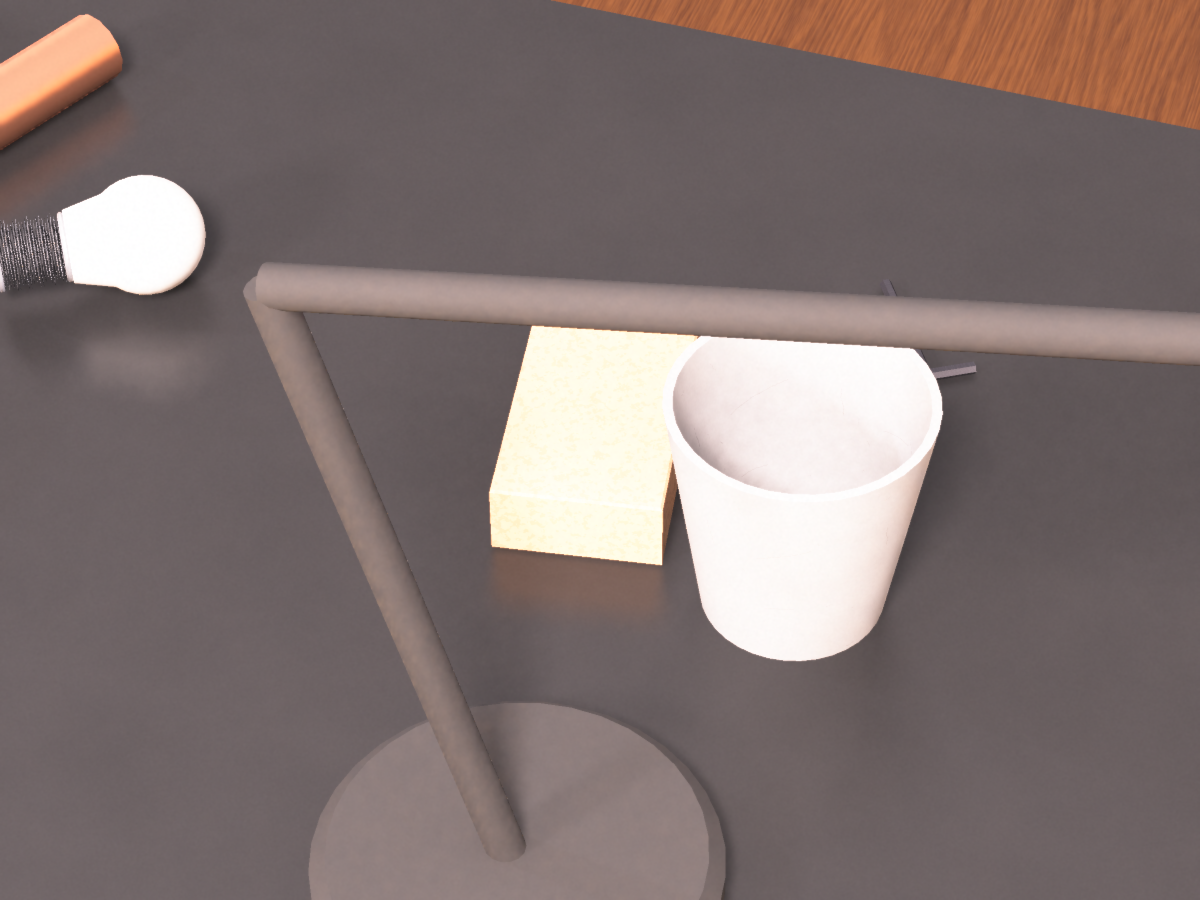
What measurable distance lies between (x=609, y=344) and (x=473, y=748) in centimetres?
21.4

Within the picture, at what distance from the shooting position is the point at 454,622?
3.262ft

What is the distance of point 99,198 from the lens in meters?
1.089

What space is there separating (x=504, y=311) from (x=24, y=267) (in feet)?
1.254

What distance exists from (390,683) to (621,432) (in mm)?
115

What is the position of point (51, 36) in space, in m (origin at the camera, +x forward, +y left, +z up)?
(1.174, 0.207, 0.156)

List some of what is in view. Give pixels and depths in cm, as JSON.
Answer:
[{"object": "bulb", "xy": [112, 240], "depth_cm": 108.0}, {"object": "box", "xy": [588, 447], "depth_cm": 101.3}]

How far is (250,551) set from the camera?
101.7cm

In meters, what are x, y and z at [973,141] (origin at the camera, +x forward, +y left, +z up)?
(1.166, -0.140, 0.116)

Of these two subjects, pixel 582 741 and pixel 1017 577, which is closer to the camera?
pixel 582 741

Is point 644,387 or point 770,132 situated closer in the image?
point 644,387

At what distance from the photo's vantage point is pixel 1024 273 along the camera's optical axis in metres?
1.112

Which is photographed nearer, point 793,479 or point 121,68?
point 793,479

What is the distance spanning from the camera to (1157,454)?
1.046 metres

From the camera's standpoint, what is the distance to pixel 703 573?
0.973m

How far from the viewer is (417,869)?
0.901 metres

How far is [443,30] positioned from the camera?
3.994 feet

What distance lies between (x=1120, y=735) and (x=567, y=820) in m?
0.177
